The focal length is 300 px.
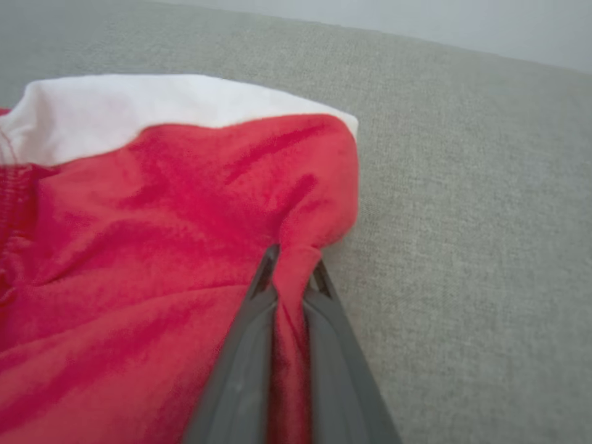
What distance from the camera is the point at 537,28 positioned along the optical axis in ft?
1.105

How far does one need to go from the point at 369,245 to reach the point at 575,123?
16.4 centimetres

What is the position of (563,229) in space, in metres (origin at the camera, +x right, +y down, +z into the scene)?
(0.122, 0.003, 0.132)

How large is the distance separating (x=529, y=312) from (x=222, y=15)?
0.923ft

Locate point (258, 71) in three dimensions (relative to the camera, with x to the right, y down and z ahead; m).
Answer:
(-0.023, -0.093, 0.194)

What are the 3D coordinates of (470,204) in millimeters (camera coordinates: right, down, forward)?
(81, -8, 138)

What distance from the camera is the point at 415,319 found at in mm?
108

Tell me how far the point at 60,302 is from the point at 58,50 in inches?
7.51

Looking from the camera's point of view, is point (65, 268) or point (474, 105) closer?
point (65, 268)

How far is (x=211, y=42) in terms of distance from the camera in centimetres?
21.7

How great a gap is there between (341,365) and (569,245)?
0.428 feet

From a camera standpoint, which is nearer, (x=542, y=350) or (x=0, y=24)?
(x=542, y=350)

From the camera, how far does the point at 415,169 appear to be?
149 mm

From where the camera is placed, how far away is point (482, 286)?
115mm

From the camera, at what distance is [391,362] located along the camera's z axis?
0.100 meters

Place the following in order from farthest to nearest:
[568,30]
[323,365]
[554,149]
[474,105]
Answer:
[568,30]
[474,105]
[554,149]
[323,365]

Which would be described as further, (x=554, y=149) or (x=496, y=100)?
(x=496, y=100)

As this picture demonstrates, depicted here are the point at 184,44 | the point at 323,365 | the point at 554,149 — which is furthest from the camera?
the point at 184,44

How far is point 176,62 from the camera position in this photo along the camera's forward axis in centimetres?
19.8

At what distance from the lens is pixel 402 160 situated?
152mm

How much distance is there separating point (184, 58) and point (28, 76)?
9.4cm

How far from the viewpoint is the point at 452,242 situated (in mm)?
126
